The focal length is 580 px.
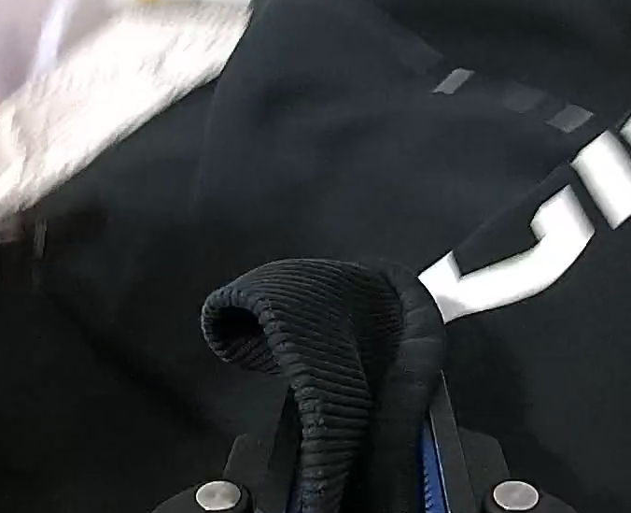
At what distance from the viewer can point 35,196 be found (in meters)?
0.297

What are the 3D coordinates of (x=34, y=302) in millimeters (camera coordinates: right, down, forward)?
(-113, 19, 212)

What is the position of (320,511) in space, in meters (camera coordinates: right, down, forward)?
(0.000, 0.039, 0.082)

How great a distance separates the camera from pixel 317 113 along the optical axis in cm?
26.5

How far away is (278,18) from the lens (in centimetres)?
31.0

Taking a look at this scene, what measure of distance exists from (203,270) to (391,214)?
7.5 cm

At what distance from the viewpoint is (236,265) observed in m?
0.215

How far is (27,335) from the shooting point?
0.669 ft

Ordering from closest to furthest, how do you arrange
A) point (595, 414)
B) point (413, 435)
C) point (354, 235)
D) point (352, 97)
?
1. point (413, 435)
2. point (595, 414)
3. point (354, 235)
4. point (352, 97)

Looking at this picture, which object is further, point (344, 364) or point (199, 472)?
point (199, 472)

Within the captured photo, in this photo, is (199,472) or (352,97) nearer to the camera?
(199,472)

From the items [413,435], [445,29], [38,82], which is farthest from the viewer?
[38,82]

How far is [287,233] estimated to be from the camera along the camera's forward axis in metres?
0.224

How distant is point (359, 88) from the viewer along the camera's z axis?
272mm

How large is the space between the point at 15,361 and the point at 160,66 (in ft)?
0.786

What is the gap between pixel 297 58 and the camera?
0.924 ft

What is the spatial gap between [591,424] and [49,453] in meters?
0.168

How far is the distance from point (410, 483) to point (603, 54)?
0.272m

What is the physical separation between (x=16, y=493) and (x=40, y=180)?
20.0 centimetres

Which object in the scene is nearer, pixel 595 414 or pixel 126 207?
pixel 595 414

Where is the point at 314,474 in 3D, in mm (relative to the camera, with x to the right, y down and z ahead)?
(-1, 34, 86)

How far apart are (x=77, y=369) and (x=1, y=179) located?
18.4 cm

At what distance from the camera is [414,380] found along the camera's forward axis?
4.17 inches
